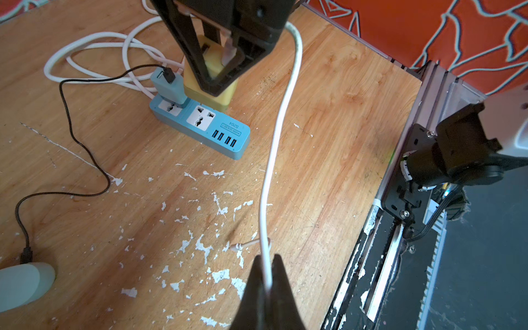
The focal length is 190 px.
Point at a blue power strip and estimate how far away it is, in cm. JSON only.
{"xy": [200, 125], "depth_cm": 28.8}
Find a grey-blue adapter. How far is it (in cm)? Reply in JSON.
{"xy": [168, 85], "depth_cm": 25.2}
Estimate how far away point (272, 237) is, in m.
0.277
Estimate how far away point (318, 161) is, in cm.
33.0
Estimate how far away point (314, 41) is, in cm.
43.4
